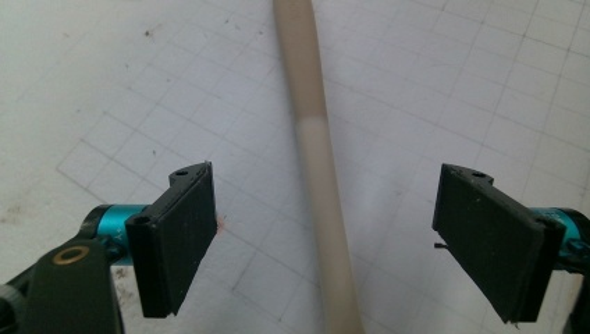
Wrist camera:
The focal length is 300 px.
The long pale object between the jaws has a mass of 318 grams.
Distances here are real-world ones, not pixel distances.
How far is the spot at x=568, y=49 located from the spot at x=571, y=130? 5.3 cm
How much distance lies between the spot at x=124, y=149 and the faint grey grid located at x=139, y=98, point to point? 3.4 cm
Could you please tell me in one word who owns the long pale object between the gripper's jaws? Unknown
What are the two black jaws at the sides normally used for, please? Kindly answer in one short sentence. They are normally used for grasping and holding objects.
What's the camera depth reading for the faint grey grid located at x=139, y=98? 17.7 cm
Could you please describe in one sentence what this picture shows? Two black gripper jaws are open on either side of a long, pale, rod-like object lying on a white surface marked with a faint grid.
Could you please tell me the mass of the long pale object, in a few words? 318 grams
